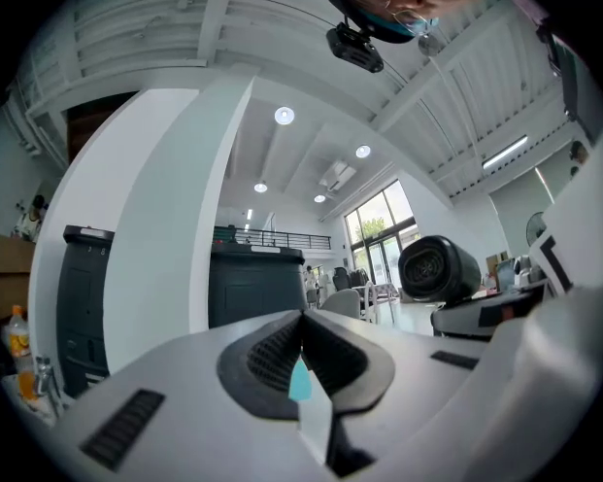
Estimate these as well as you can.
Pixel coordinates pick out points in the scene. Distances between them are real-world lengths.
<question>How much is the distance from the spot at pixel column 263, row 242 to the spot at pixel column 425, row 203?</question>
<answer>~601.1 cm</answer>
<question>What's the depth to the spot at pixel column 263, row 242?</question>
<answer>~602.4 cm</answer>
<question>Which of these two is further from the camera: the spot at pixel column 211, row 204, the spot at pixel column 211, row 285?</question>
<answer>the spot at pixel column 211, row 285</answer>
<question>Need the closer of the spot at pixel column 265, row 274 and the spot at pixel column 356, row 232 to the camera.</question>
<answer>the spot at pixel column 265, row 274</answer>
<question>checking depth order, the spot at pixel column 425, row 203 or the spot at pixel column 191, row 300 nearer the camera?</question>
<answer>the spot at pixel column 191, row 300</answer>
<question>Let me check the distance from the spot at pixel column 191, row 300 to the spot at pixel column 265, row 274.</question>
<answer>~37.9 cm</answer>
